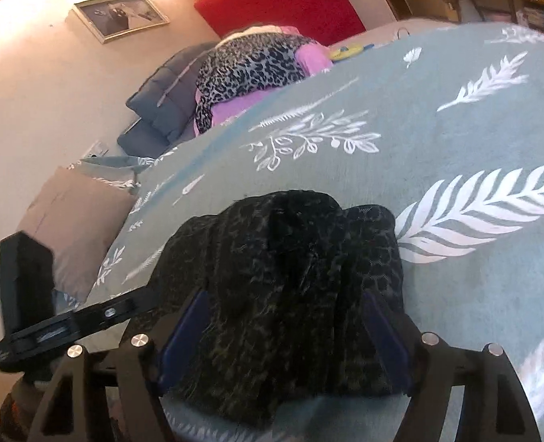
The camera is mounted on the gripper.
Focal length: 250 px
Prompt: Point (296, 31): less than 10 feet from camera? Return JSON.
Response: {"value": true}

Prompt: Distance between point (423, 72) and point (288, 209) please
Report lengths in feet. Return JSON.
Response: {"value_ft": 1.4}

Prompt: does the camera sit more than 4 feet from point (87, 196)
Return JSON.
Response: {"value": false}

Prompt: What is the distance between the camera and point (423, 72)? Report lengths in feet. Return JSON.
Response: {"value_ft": 1.2}

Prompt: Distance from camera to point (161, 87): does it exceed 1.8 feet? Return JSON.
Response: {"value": true}

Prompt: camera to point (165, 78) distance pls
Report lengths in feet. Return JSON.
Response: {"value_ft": 4.4}

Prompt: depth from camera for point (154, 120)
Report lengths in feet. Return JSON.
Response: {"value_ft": 4.2}

